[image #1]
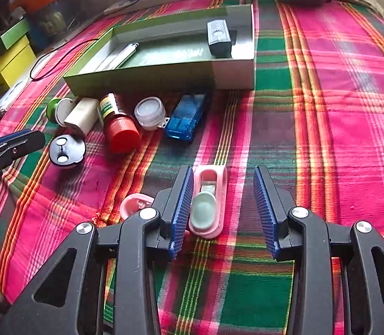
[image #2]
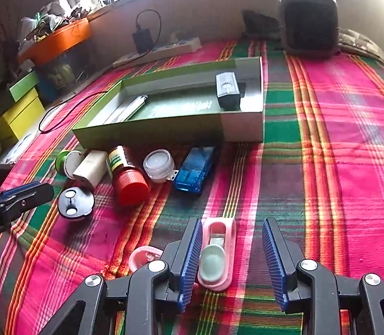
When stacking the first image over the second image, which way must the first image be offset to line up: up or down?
down
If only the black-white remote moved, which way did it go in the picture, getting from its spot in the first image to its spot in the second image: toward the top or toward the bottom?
toward the bottom
